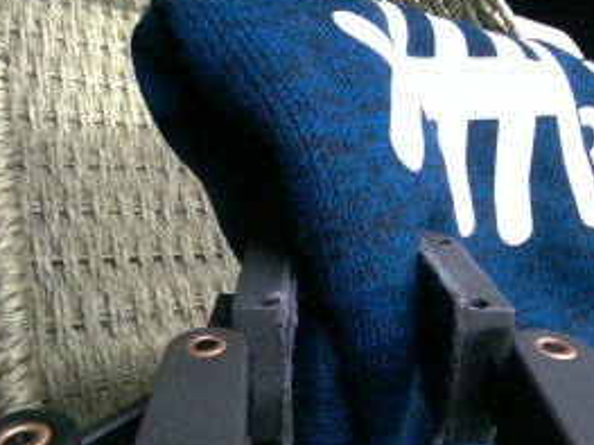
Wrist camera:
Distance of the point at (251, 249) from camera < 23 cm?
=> Yes
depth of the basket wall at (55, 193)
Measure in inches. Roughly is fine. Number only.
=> 9
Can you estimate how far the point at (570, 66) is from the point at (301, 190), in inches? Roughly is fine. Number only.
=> 5
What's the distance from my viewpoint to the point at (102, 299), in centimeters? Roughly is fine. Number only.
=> 21
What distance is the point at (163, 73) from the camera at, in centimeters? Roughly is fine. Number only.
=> 9
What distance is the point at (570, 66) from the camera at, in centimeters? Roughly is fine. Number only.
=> 17
